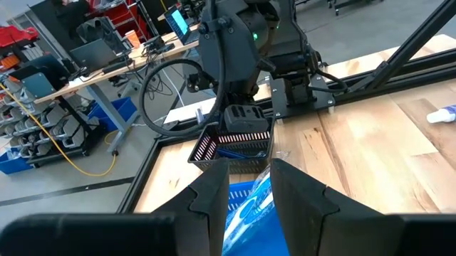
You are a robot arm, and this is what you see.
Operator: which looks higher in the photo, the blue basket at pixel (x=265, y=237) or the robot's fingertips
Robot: the robot's fingertips
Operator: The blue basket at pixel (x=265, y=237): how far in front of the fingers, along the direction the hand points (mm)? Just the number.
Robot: 154
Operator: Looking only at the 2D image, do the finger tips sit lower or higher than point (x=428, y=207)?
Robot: higher
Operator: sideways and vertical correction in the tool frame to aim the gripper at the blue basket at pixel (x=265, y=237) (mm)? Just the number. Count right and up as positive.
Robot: (39, -195)
